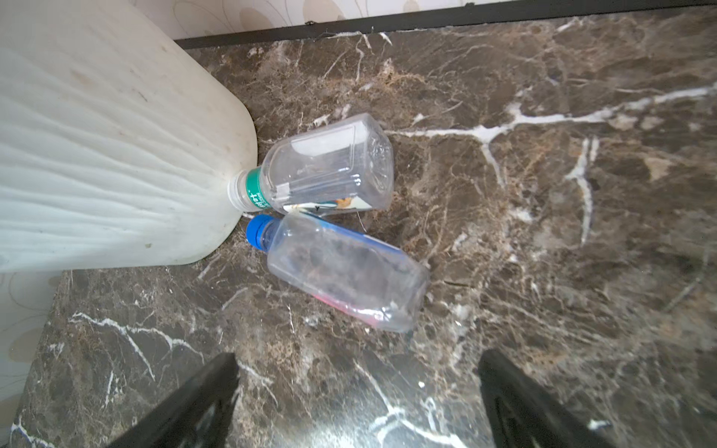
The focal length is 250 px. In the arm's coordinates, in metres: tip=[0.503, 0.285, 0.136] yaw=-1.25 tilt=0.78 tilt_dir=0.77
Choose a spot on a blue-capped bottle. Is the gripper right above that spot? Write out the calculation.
Blue-capped bottle: pixel (359, 274)
Going straight down, the gripper lands at: (399, 331)
Error right in the image ≈ -0.023 m
Error up in the image ≈ 0.032 m
Image right, in the arm's axes = (cos(yaw), sin(yaw)) = (cos(-1.25), sin(-1.25)) = (0.315, -0.949)
Image up, in the arm's axes = (-sin(yaw), cos(yaw)) = (0.949, 0.315)
Move = error right · image right + error up · image up = -0.023 · (0.315, -0.949) + 0.032 · (0.949, 0.315) = (0.023, 0.032) m
New position = tip + move = (0.503, 0.285) + (0.023, 0.032) = (0.526, 0.317) m
Distance to move = √(0.023² + 0.032²) = 0.039 m
Lined up (within 0.02 m)? 0.039 ≥ 0.02, so no
